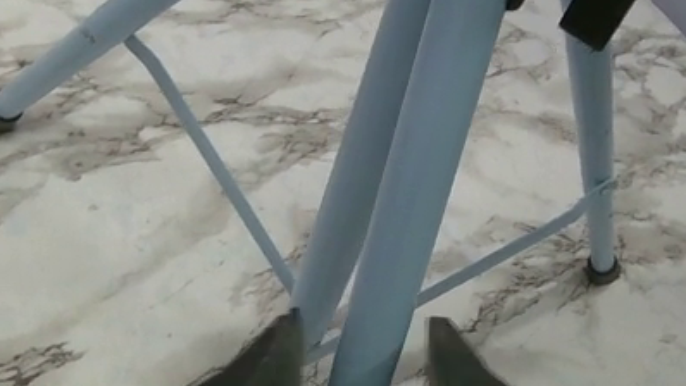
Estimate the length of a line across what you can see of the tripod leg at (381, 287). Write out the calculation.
Real span ≈ 1.3 cm
Opposite edges: (355, 280), (416, 297)
Apparent span = √((416 - 355)² + (297 - 280)²) = 63 px
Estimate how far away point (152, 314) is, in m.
0.326
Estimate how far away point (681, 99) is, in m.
0.553
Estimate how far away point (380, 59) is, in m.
0.157
